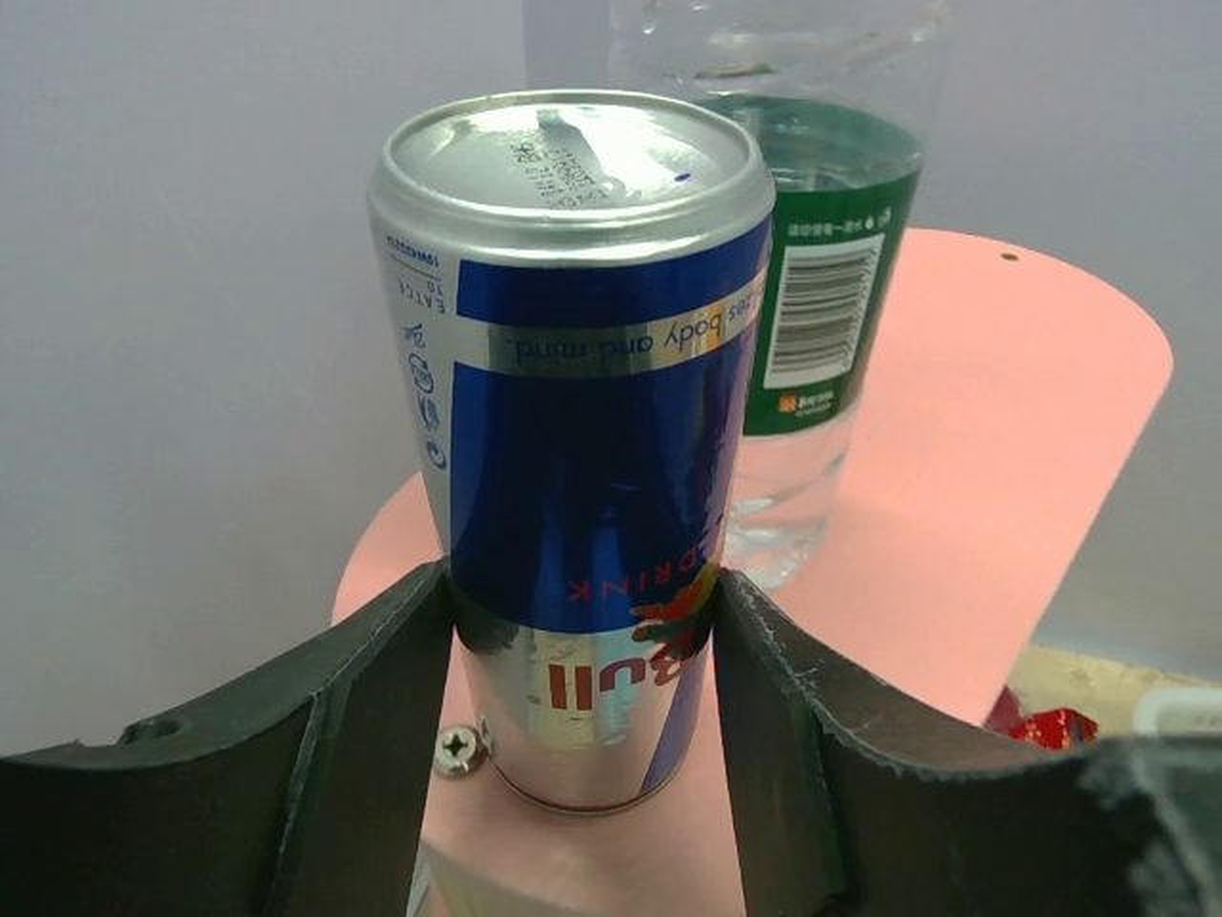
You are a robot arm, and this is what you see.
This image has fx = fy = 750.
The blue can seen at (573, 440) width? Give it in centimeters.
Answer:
5.0 centimeters, roughly.
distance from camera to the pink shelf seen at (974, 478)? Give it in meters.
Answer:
The camera is 0.248 meters from the pink shelf seen at (974, 478).
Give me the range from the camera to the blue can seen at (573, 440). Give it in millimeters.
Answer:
The depth is 97 millimeters.
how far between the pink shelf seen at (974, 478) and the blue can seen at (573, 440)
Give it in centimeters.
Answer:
Roughly 19.5 centimeters in a straight line.
